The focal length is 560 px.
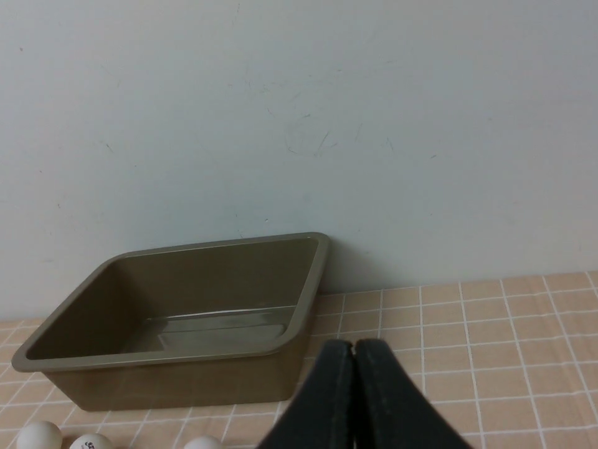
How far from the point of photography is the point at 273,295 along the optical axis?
721 mm

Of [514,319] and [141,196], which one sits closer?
[514,319]

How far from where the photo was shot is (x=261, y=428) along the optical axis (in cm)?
54.0

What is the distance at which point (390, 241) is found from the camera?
68.2cm

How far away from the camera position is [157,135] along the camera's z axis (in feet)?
2.232

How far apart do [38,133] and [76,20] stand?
0.155 meters

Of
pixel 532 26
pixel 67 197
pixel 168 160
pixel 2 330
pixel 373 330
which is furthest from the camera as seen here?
pixel 2 330

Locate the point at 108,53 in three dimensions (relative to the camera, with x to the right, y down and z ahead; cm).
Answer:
(-20.9, -18.8, 64.4)

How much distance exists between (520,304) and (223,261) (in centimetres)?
36.0

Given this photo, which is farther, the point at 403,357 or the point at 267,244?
the point at 267,244

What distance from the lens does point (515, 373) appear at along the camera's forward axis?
0.524 m

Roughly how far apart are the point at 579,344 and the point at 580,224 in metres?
0.150

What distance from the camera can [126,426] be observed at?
58.8 cm

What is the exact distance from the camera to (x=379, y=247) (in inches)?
27.10

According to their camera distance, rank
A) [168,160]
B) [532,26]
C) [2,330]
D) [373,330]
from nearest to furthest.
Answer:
[532,26]
[373,330]
[168,160]
[2,330]

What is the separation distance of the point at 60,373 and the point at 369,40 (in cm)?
44.7

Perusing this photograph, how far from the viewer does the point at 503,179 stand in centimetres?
61.6

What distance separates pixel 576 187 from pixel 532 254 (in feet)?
0.309

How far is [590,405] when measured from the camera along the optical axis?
471 millimetres

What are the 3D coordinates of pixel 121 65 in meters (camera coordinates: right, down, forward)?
(-0.196, -0.176, 0.647)

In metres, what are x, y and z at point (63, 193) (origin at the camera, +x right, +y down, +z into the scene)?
(-0.299, -0.039, 0.748)

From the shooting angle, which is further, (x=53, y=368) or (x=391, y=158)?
(x=391, y=158)

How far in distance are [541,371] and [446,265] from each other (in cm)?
19.2
